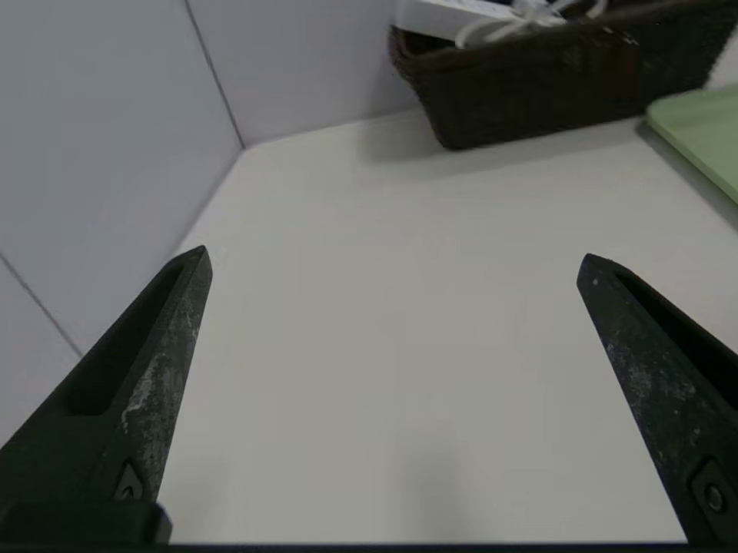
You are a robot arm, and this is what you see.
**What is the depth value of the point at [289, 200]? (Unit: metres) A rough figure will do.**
0.48 m.

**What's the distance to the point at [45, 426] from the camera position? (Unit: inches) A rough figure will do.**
I'd estimate 3 in.

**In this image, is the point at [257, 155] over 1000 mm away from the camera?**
no

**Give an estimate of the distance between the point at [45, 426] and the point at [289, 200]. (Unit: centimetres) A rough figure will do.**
It's about 42 cm.

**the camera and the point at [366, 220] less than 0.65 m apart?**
yes

